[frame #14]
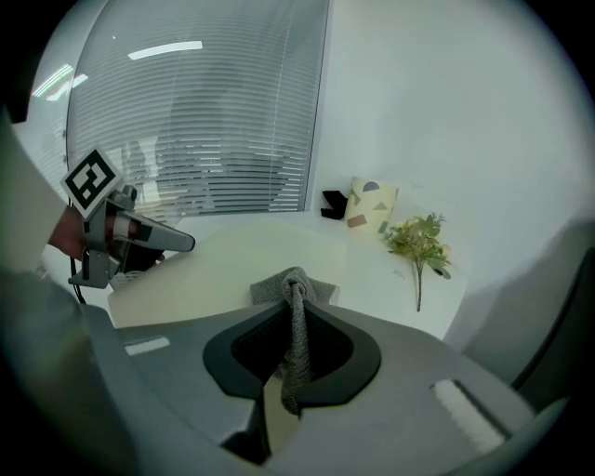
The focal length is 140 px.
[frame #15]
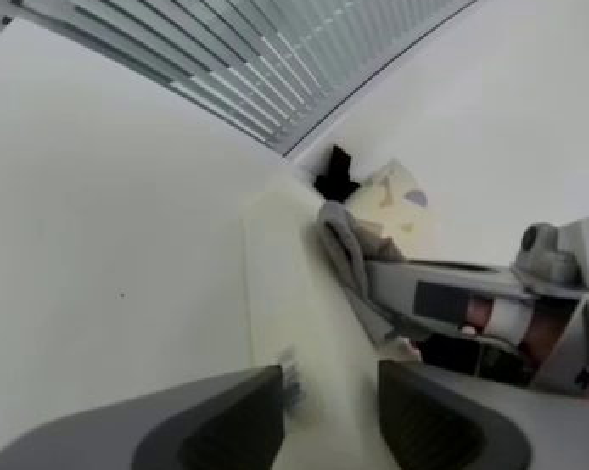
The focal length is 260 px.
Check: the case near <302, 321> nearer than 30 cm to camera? Yes
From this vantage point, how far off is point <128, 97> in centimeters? Around 21.4 cm
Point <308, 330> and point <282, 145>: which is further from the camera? Point <282, 145>
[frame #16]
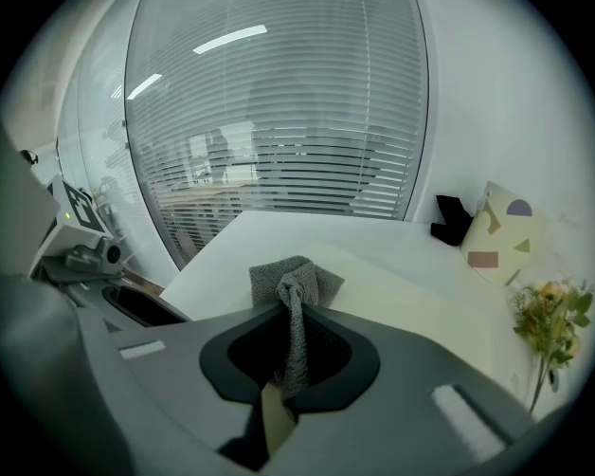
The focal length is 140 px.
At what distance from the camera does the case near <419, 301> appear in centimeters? Around 16.4 cm
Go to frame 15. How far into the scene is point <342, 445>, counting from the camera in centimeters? Around 7.6 cm
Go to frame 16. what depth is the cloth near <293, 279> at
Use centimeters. Around 11.7 cm
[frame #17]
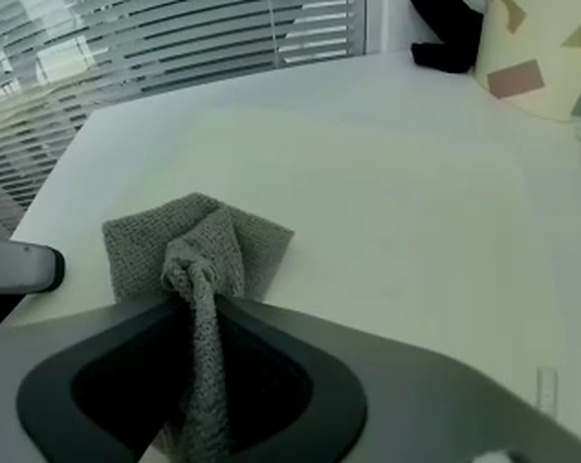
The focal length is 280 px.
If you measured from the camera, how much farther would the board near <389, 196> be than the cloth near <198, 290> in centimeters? Around 13.3 cm
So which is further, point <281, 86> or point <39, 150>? Point <39, 150>
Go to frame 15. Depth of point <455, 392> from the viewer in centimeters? Around 5.5 cm
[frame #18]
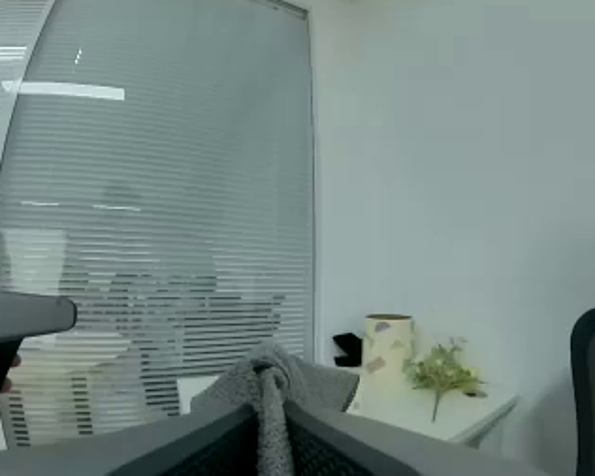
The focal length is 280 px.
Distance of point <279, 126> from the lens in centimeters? Around 106.6 cm
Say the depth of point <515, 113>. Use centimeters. Around 67.6 cm
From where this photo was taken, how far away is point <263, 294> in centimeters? Around 96.2 cm
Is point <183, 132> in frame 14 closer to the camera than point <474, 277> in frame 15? No
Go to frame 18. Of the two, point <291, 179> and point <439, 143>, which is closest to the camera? Point <439, 143>
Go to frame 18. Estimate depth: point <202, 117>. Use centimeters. Around 93.1 cm
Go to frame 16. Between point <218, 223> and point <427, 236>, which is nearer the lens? Point <427, 236>
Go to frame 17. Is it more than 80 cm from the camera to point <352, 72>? No
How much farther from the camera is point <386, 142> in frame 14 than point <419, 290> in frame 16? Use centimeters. 27.0 cm
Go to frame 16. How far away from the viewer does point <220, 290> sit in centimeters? Around 18.8 cm
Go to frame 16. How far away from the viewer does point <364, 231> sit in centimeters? Around 32.5 cm
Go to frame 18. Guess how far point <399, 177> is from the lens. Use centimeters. Around 100.3 cm
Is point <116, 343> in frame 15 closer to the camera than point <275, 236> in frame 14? Yes
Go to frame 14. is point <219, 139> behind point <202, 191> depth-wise No
